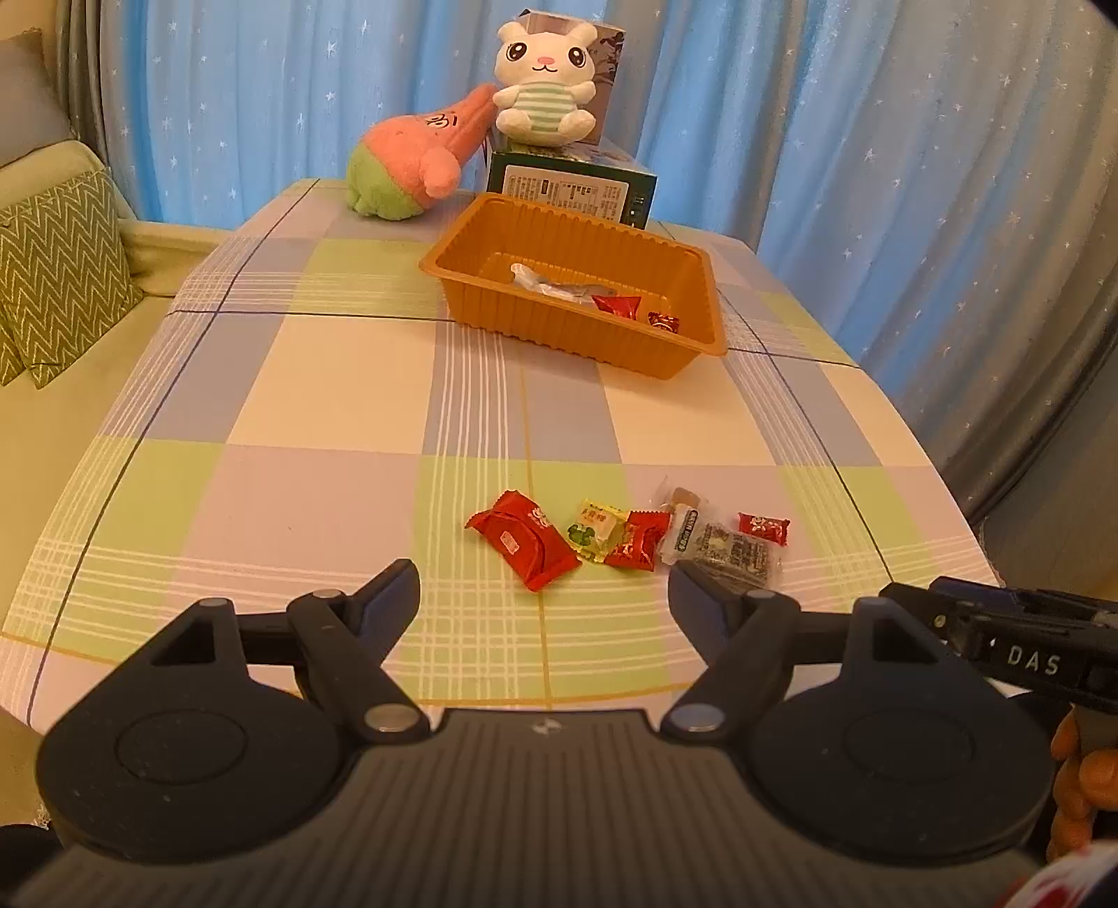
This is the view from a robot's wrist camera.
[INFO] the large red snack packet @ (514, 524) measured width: 3.5 centimeters
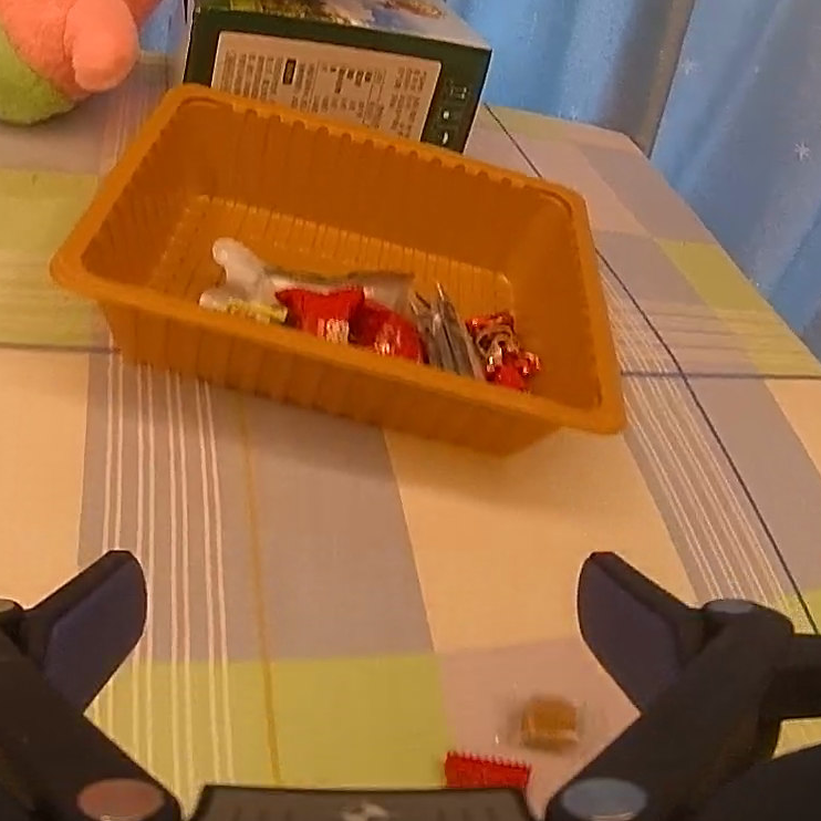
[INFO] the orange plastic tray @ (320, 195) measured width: 27.3 centimeters
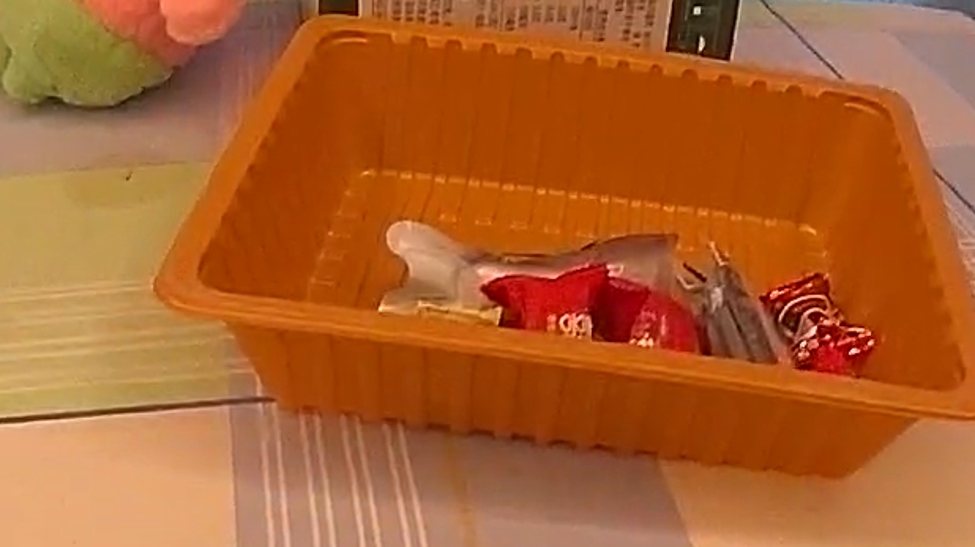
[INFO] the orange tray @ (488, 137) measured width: 27.3 centimeters
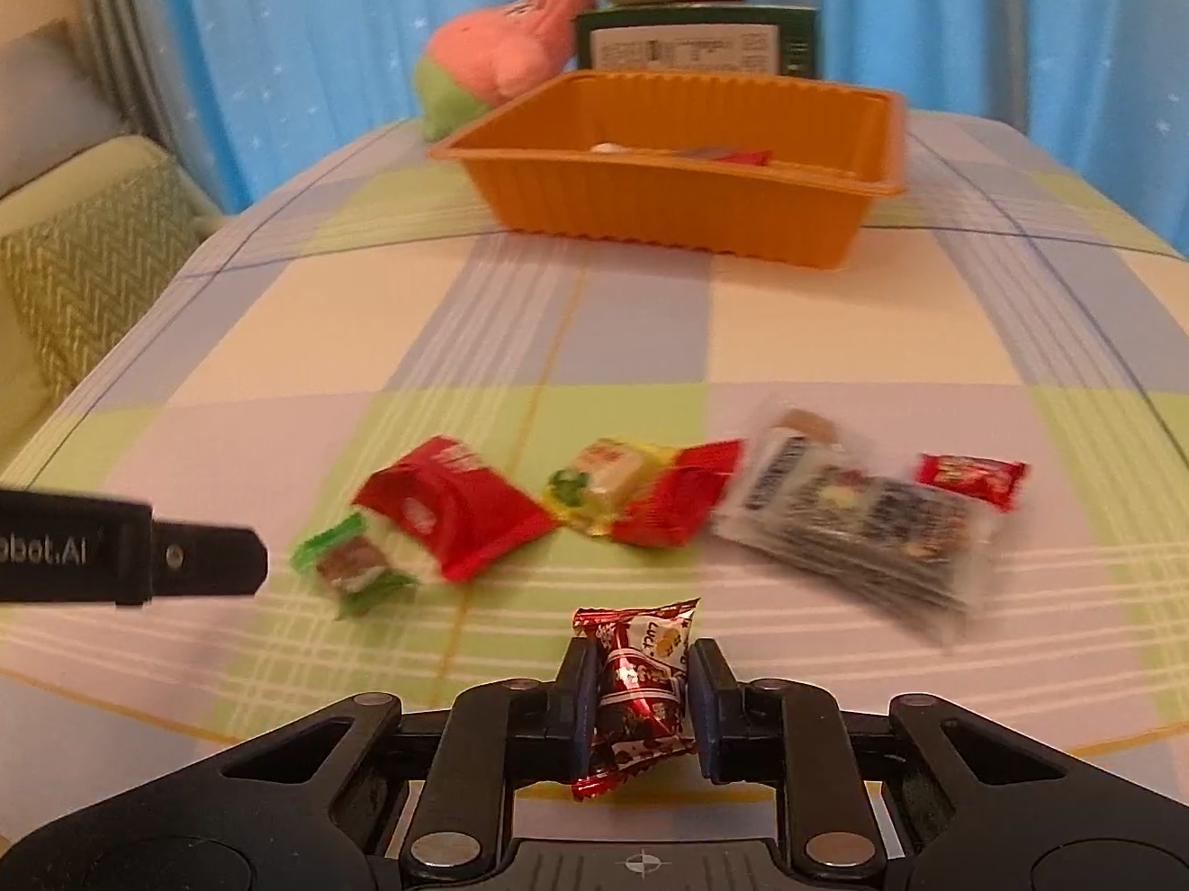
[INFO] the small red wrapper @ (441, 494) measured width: 3.4 centimeters
